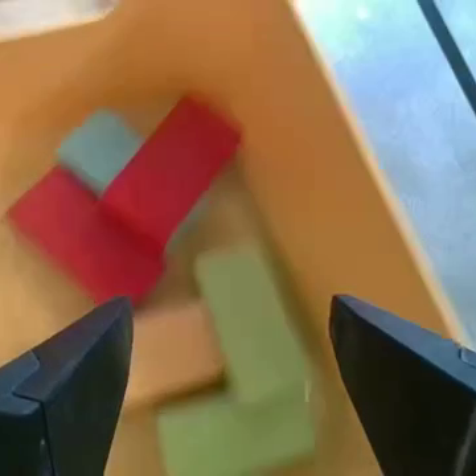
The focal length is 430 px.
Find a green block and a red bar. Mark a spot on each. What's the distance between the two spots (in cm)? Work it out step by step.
Green block: pixel (259, 343), depth: about 16.9 cm
Red bar: pixel (79, 237), depth: about 16.8 cm
Offset in the image plane: about 8.1 cm
Depth offset = 16.9 - 16.8 = 0.1 cm
Total distance = sqrt(offset in the image plane^2 + depth offset^2) = sqrt(8.1^2 + 0.1^2) = 8.1 cm
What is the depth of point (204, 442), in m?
0.16
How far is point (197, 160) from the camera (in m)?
0.18
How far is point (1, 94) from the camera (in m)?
0.15
